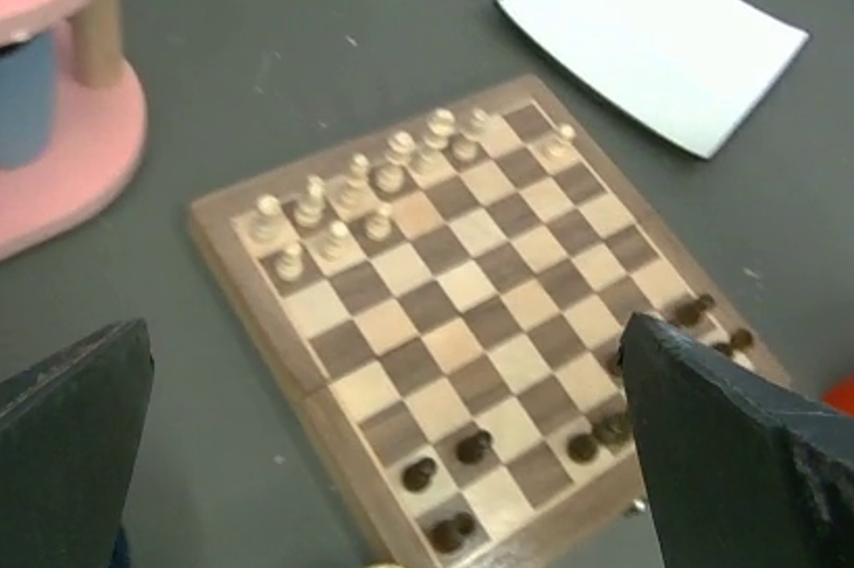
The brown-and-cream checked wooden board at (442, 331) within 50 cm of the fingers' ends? yes
